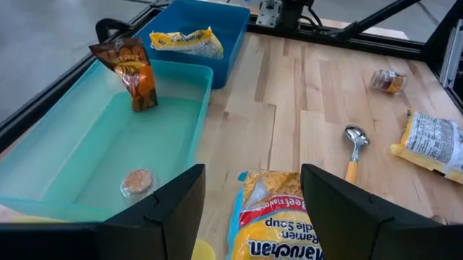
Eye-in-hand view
the spoon at <356, 133> horizontal offset from tool tip: 189 millimeters to the right.
the orange taco packet at <121, 53> horizontal offset from tool tip: 170 millimeters to the left.
TCP to the orange taco packet at <121, 53> along tool axis: 251 millimeters.
